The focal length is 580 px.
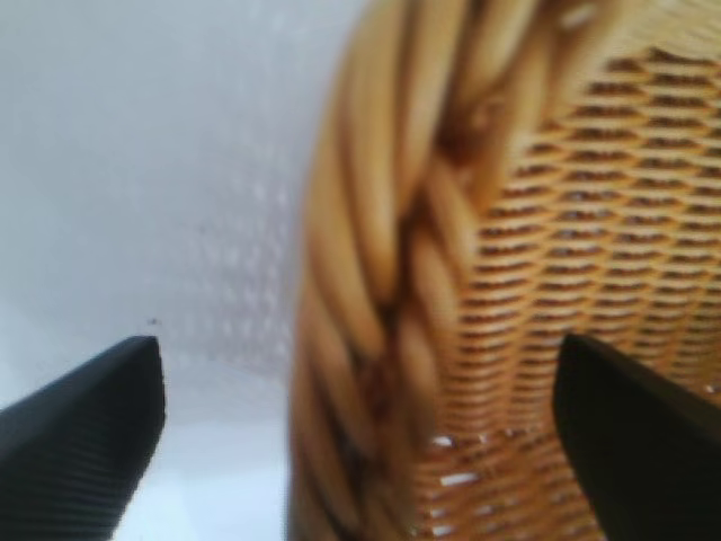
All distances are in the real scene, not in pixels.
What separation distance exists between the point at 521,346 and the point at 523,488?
4.9 cm

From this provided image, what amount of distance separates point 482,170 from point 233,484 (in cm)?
13.2

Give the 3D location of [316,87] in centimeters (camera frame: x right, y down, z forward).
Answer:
(-1.2, -3.9, 13.6)

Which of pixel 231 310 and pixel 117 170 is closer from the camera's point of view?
pixel 117 170

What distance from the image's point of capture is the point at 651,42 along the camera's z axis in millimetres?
144

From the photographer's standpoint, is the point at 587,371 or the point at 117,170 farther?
the point at 117,170

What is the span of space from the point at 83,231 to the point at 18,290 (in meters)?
0.022

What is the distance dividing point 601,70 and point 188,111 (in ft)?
0.331

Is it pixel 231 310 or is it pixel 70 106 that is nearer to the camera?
pixel 70 106

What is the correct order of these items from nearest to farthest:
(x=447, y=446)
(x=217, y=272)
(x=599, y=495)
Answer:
1. (x=599, y=495)
2. (x=217, y=272)
3. (x=447, y=446)

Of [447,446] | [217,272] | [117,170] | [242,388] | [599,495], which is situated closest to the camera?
[599,495]

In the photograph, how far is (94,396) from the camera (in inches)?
3.70

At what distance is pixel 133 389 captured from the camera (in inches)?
4.24

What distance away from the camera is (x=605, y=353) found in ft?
0.351

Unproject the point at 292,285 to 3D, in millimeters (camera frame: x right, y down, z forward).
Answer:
(-20, 9, 162)

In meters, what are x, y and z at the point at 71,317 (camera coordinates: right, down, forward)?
(-0.074, 0.016, 0.146)

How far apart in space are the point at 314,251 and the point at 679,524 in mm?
101

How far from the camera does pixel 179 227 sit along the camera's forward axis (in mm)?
143

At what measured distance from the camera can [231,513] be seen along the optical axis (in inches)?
7.96

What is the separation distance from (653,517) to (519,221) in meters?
0.087

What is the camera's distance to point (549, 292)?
175 millimetres

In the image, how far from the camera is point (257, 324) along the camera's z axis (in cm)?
16.4

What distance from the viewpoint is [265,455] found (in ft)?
0.632
